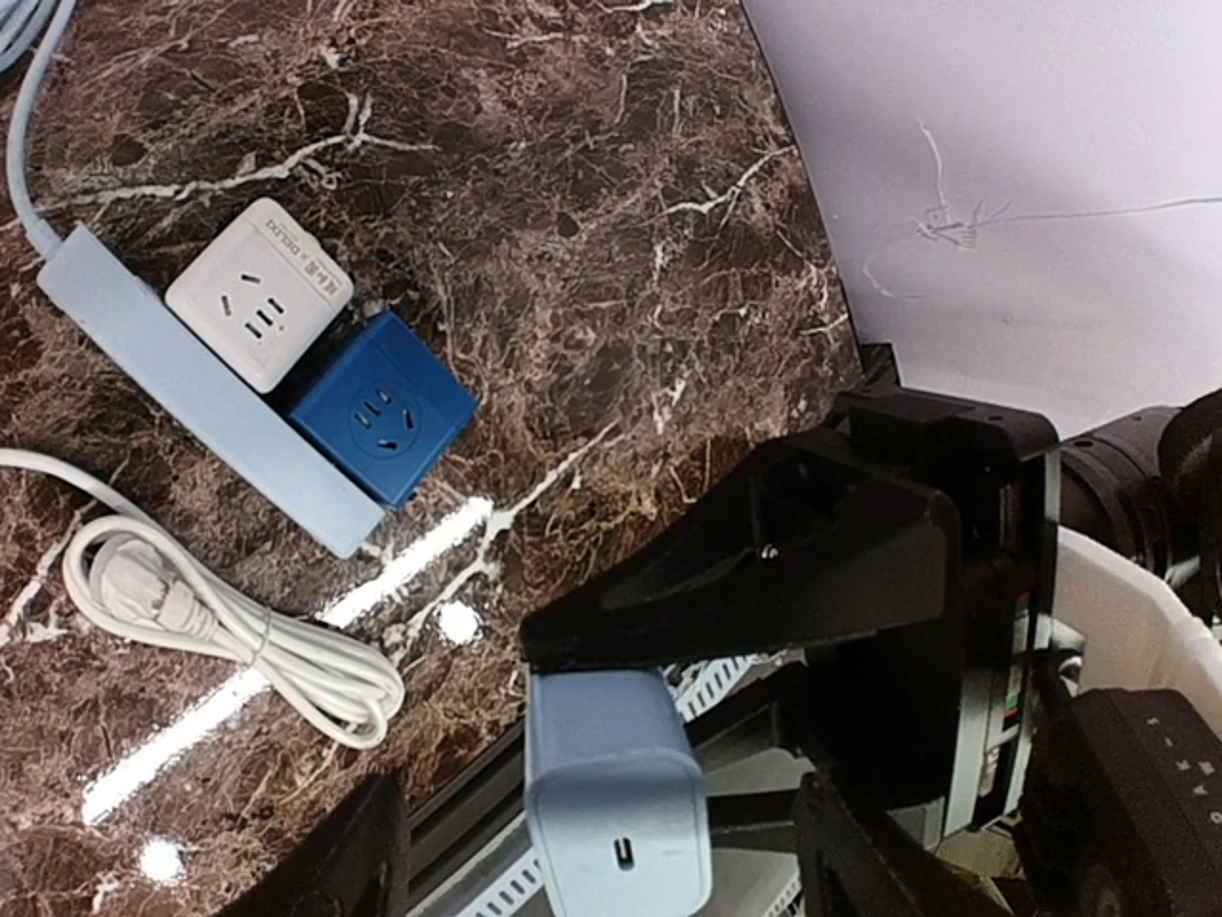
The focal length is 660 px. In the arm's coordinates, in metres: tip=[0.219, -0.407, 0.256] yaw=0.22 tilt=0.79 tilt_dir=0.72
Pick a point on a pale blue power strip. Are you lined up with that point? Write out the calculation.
Pale blue power strip: pixel (201, 392)
Where the gripper would land if lowered straight down: (610, 809)
Offset right in the image: about -0.030 m
Offset up in the image: about 0.074 m
Image right, in the arm's axes = (cos(yaw), sin(yaw)) = (cos(0.22), sin(0.22)) = (0.976, 0.218)
Image up, in the arm's axes = (-sin(yaw), cos(yaw)) = (-0.218, 0.976)
Move = offset right * image right + offset up * image up = -0.030 * (0.976, 0.218) + 0.074 * (-0.218, 0.976) = (-0.045, 0.066) m
Goal = tip + move = (0.219, -0.407) + (-0.045, 0.066) = (0.174, -0.341) m
Distance to move = sqrt((-0.045)^2 + 0.066^2) = 0.080 m
Lined up (within 0.02 m)? 0.080 >= 0.02, so no
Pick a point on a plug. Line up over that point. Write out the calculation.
Plug: pixel (615, 805)
Where the gripper would land if lowered straight down: (610, 809)
Offset right in the image: about -0.002 m
Offset up in the image: about 0.002 m
Image right, in the arm's axes = (cos(yaw), sin(yaw)) = (cos(0.22), sin(0.22)) = (0.976, 0.218)
Image up, in the arm's axes = (-sin(yaw), cos(yaw)) = (-0.218, 0.976)
Move = offset right * image right + offset up * image up = -0.002 * (0.976, 0.218) + 0.002 * (-0.218, 0.976) = (-0.002, 0.002) m
Goal = tip + move = (0.219, -0.407) + (-0.002, 0.002) = (0.217, -0.405) m
Distance to move = sqrt((-0.002)^2 + 0.002^2) = 0.003 m
Already lined up (within 0.02 m)? 0.003 < 0.02, so yes
